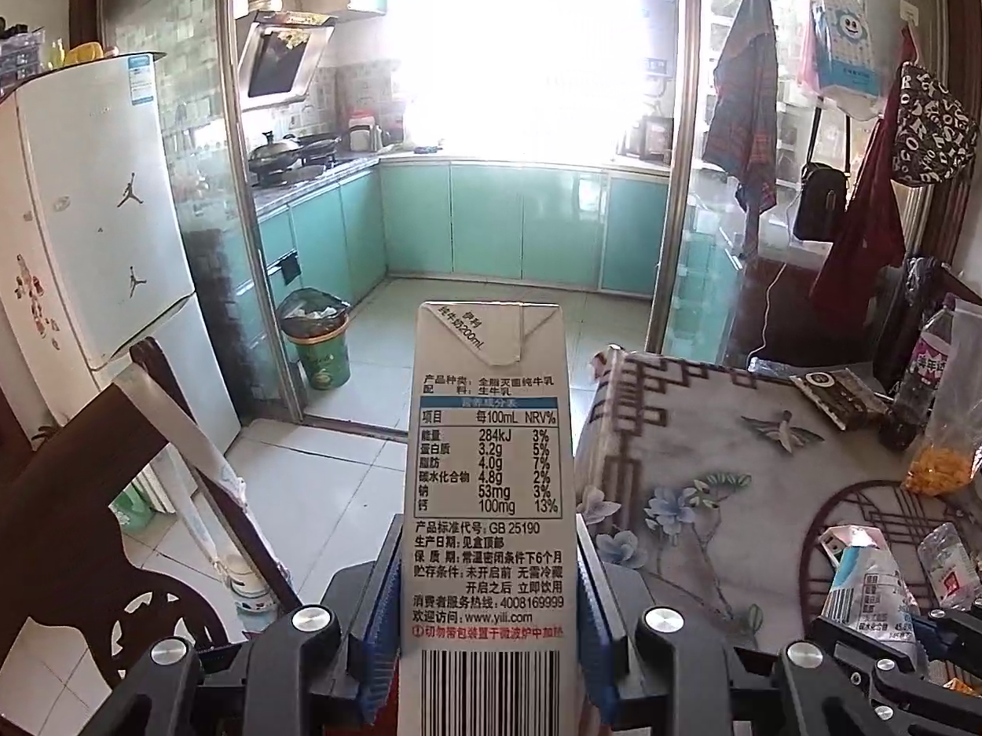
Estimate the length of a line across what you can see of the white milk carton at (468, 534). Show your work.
True span: about 3.6 cm
Opposite edges: (403, 533), (575, 538)
Apparent span = sqrt((575 - 403)^2 + (538 - 533)^2) = 172 px
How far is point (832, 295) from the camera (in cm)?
91.1
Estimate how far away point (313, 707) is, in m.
0.06
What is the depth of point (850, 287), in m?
0.88
